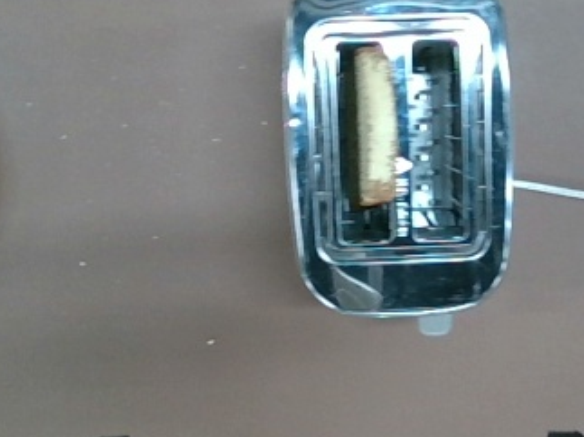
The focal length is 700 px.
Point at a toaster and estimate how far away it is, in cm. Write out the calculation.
Position in the image: (396, 98)
Edge pixels: (287, 150), (511, 141)
Size in the image = sqrt((511 - 287)**2 + (150 - 141)**2) = 224 px
Real size ~ 15.4 cm
Depth = focal length * real size / size in the image = 700 * 15.4 / 224 = 48.1 cm
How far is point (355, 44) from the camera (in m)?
0.47
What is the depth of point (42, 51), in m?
0.64
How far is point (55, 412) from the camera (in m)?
0.68
